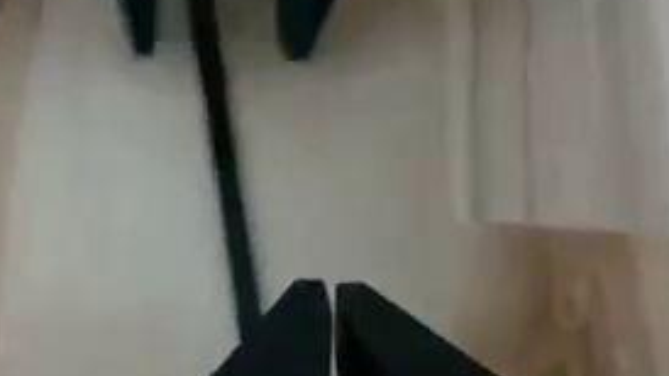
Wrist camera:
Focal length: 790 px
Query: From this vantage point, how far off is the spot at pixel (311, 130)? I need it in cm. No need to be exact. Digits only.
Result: 17
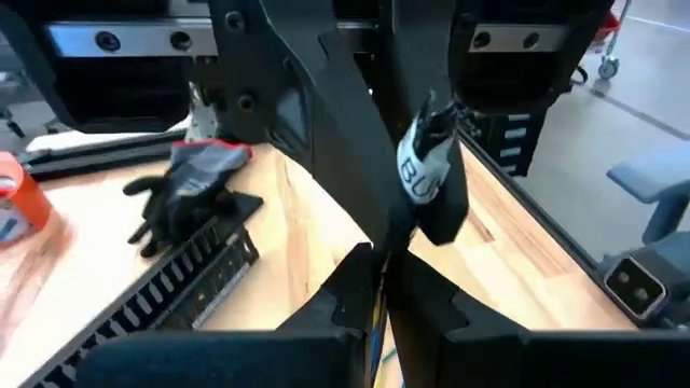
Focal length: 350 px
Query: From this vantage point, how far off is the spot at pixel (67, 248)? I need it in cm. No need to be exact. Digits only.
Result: 44
